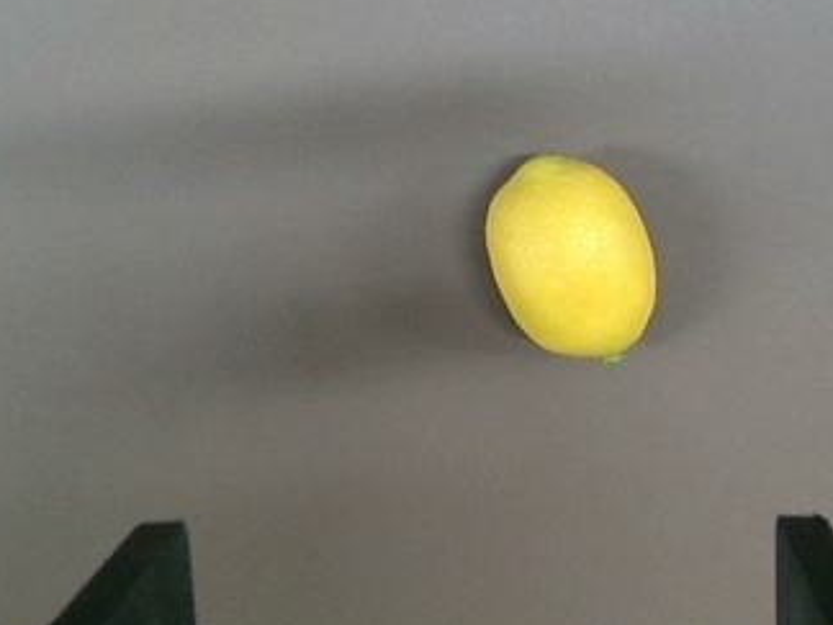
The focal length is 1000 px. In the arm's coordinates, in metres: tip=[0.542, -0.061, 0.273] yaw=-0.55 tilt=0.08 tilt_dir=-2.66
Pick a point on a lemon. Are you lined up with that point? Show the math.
Lemon: pixel (572, 255)
Where the gripper would land: (542, 211)
Offset right in the image ≈ 0.012 m
Offset up in the image ≈ -0.015 m
Image right, in the arm's axes = (cos(yaw), sin(yaw)) = (cos(-0.55), sin(-0.55)) = (0.853, -0.523)
Image up, in the arm's axes = (-sin(yaw), cos(yaw)) = (0.523, 0.853)
Move = offset right · image right + offset up · image up = 0.012 · (0.853, -0.523) + (-0.015) · (0.523, 0.853) = (0.002, -0.019) m
New position = tip + move = (0.542, -0.061) + (0.002, -0.019) = (0.544, -0.080) m
Distance to move = √(0.002² + (-0.019)²) = 0.019 m
Lined up (within 0.02 m)? 0.019 < 0.02, so yes
